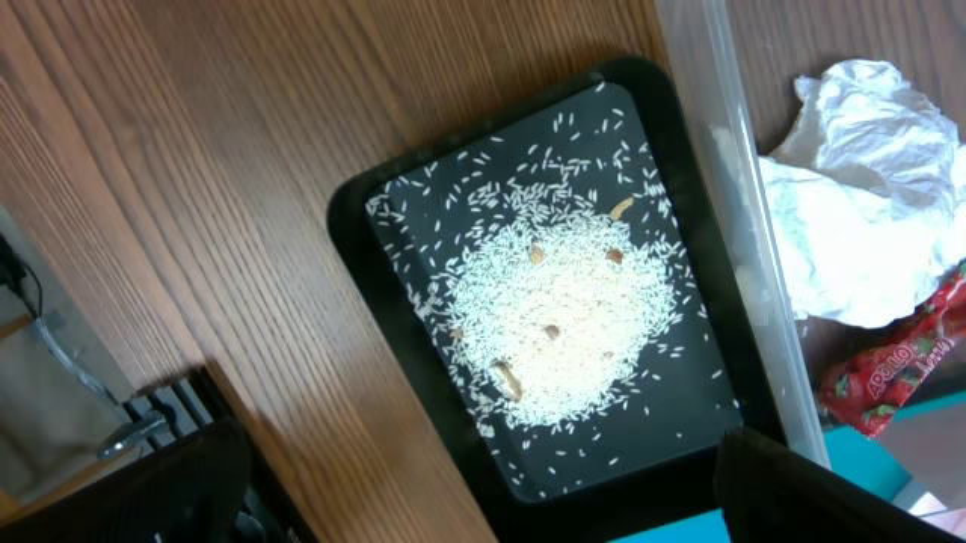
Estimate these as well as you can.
Lining my fingers up with the red snack wrapper at (870,383) takes a sideways move of 220 mm to the right.
Moving straight along its axis, the tool tip reaches the level of the red snack wrapper at (870,383) after 151 mm.
